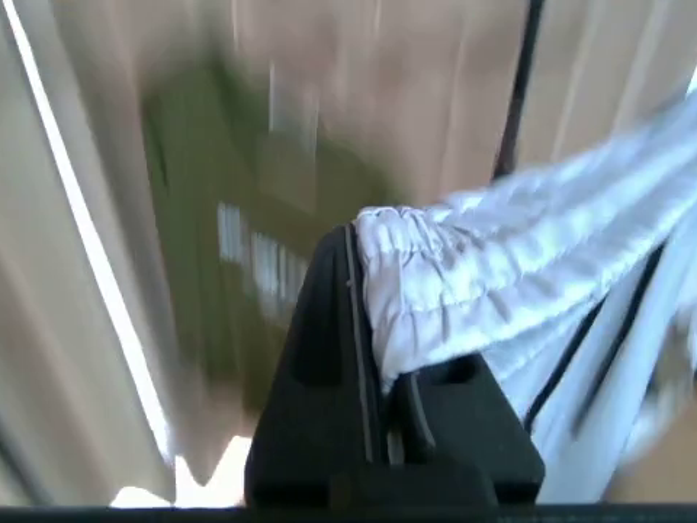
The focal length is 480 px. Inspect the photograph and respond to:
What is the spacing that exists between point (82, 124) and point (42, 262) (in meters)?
0.213

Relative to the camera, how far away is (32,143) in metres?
0.523

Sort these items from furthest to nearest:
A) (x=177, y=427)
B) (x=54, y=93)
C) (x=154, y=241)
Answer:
(x=177, y=427) → (x=154, y=241) → (x=54, y=93)

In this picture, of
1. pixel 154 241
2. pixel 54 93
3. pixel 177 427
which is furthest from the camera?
pixel 177 427

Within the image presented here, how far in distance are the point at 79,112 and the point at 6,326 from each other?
1.133 feet

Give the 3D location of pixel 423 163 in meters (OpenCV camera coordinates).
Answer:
(0.131, -0.174, 0.852)

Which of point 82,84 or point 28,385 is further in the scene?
point 28,385

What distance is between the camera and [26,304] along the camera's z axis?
65.8 centimetres

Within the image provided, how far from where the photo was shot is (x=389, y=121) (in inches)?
31.15

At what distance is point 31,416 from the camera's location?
727 mm

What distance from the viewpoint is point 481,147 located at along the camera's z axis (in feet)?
2.854

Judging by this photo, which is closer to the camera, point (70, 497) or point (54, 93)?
point (54, 93)

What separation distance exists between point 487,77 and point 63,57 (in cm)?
61.7

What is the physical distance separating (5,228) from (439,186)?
68.2 cm

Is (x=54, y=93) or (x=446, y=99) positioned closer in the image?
(x=54, y=93)

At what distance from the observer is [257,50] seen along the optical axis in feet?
2.152

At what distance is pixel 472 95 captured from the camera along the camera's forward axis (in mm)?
805

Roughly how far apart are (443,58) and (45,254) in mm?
645

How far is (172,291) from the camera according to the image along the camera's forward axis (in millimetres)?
696

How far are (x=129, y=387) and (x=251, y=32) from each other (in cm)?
56.4

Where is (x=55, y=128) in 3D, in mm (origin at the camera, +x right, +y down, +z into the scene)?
(-327, -149, 516)

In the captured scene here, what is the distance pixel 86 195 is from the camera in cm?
56.1

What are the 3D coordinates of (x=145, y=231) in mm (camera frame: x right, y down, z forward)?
(-273, -41, 631)
